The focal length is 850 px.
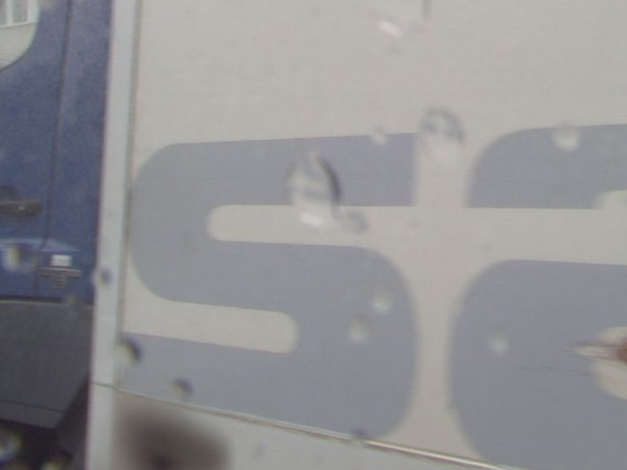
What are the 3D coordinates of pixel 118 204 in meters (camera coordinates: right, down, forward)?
(-0.43, -0.07, 1.93)

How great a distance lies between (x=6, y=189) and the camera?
2168 mm

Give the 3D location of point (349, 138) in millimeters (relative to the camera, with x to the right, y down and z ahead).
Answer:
(70, -180, 1629)

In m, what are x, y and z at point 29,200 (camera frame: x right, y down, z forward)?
(-0.67, -0.08, 2.08)

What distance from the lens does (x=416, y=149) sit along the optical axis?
159 cm

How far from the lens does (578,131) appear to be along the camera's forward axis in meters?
1.14

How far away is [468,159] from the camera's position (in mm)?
1551

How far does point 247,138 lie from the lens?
1409mm

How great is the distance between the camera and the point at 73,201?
200cm

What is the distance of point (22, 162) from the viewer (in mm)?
2147

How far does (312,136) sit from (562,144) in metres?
0.63

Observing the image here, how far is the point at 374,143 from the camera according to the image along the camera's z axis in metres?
1.35

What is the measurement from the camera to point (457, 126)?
4.14 ft
